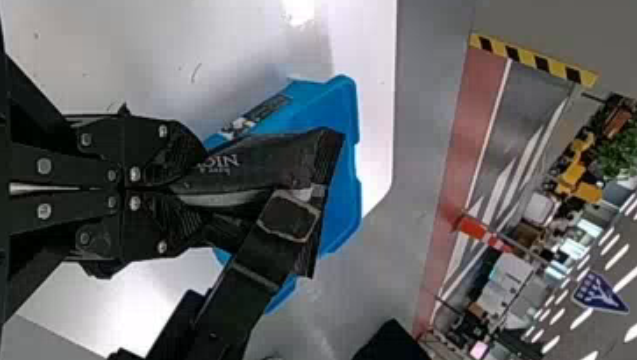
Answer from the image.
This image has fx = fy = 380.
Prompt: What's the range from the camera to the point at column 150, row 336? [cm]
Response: ~53.2 cm.

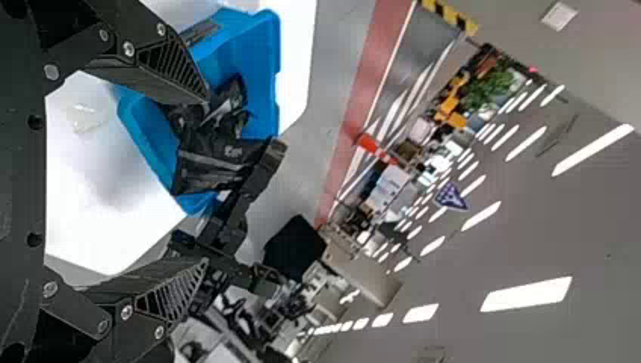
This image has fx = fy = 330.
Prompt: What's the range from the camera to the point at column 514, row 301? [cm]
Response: ~329.6 cm.

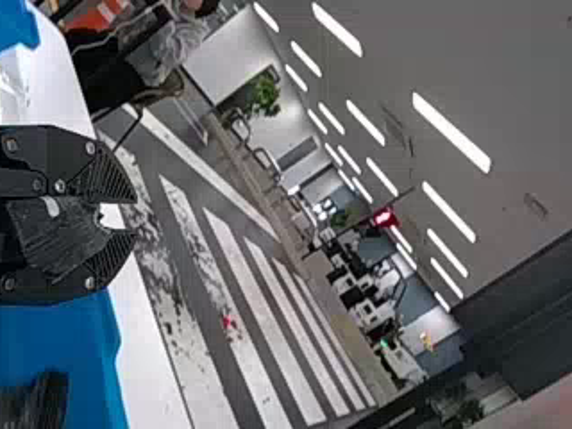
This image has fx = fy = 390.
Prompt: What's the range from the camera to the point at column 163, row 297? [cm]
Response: ~214.3 cm.

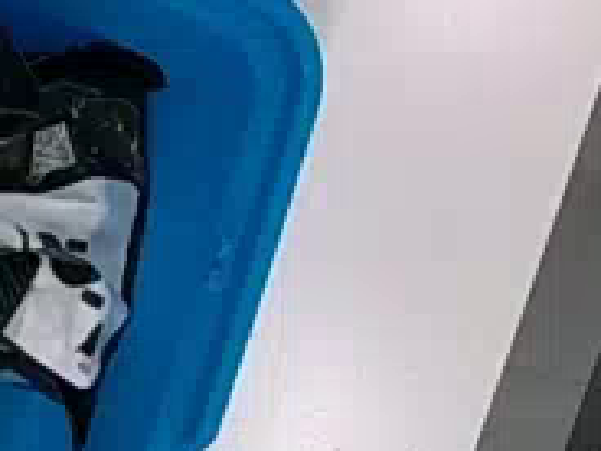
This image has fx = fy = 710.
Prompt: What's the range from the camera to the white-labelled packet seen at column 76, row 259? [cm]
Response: ~19.5 cm.

